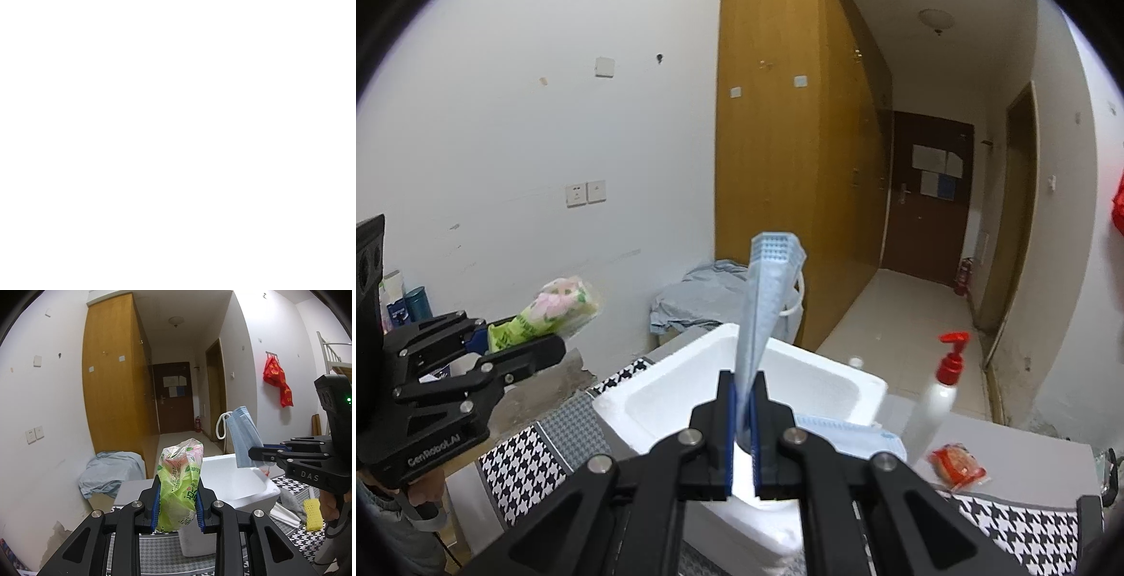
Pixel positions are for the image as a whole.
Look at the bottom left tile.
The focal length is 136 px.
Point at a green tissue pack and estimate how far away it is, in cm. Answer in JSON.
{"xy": [179, 483], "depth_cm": 9.5}
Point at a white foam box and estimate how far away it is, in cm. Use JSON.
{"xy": [246, 483], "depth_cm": 26.2}
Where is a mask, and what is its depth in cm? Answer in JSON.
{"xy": [244, 437], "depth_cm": 17.6}
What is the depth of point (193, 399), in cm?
370.9
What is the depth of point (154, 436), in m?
2.610
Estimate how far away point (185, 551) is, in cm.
20.2
